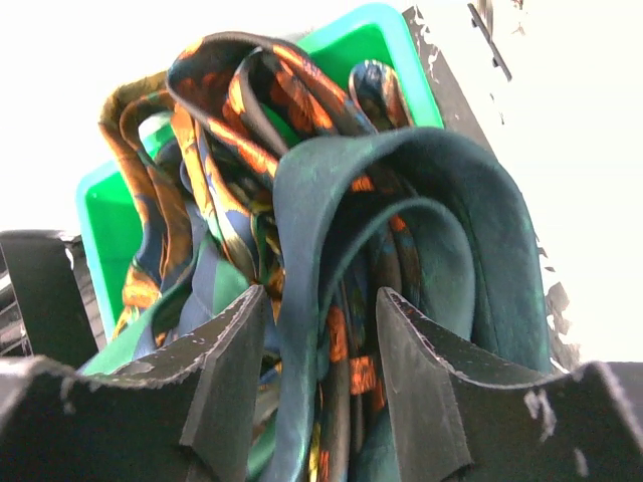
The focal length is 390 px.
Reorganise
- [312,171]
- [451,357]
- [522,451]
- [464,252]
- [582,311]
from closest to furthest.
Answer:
[522,451] → [451,357] → [312,171] → [464,252] → [582,311]

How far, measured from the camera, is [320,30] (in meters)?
0.197

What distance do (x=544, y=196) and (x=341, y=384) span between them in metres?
0.159

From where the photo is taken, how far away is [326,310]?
0.139 metres

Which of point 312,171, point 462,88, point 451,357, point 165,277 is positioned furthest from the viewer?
point 462,88

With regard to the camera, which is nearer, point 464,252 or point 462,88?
point 464,252

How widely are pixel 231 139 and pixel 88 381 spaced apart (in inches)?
5.72

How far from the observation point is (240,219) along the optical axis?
0.544ft

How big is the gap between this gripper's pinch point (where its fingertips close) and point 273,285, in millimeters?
36

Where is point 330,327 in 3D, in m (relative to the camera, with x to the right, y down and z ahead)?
(0.002, 0.034, 0.160)

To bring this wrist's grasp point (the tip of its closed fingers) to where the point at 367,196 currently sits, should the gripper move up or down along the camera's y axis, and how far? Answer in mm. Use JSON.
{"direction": "up", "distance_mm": 40}

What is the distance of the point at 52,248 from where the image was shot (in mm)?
330

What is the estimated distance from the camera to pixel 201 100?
17.6 cm

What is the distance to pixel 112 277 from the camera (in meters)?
0.271

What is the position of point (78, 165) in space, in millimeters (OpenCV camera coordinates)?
(-173, -56, 274)

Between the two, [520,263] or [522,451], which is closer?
[522,451]

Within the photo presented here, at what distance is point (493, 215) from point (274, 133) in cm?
9.6

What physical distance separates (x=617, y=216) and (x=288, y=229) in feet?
0.620

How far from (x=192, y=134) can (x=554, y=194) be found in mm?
202

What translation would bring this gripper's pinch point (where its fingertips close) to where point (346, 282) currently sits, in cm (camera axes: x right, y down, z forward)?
(1.1, -0.2, 3.0)

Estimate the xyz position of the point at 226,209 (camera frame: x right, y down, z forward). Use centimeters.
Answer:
(-4.2, -1.5, 16.8)

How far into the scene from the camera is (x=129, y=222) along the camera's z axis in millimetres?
294

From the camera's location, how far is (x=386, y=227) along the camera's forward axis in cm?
19.8

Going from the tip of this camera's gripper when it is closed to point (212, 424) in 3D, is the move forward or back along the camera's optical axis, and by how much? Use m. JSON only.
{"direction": "back", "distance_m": 0.071}

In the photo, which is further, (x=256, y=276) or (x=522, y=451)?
(x=256, y=276)

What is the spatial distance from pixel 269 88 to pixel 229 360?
0.444 ft

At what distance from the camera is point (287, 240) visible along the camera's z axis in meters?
0.145
